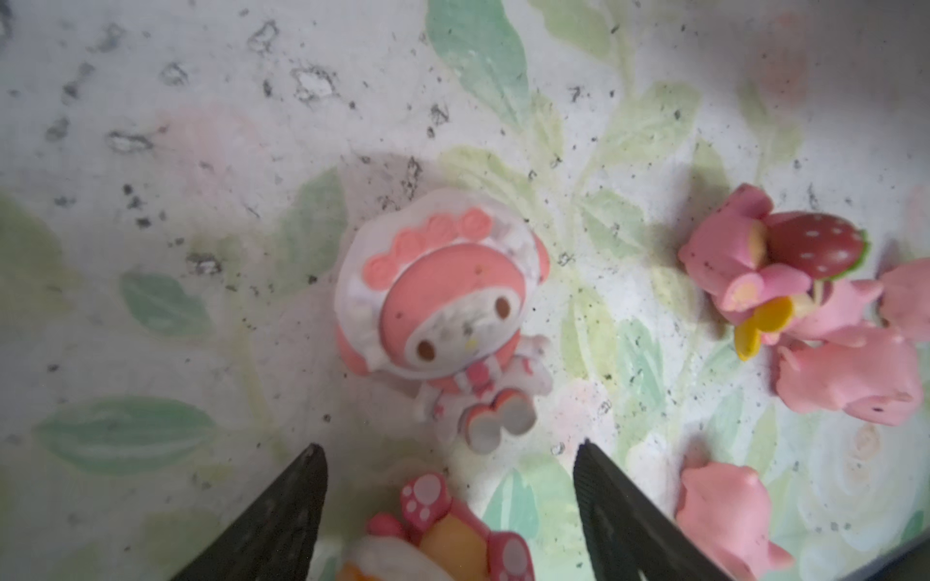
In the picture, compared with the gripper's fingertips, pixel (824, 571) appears lower.
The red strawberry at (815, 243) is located 135 mm from the end effector's fingertips.
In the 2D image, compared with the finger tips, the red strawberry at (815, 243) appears higher.
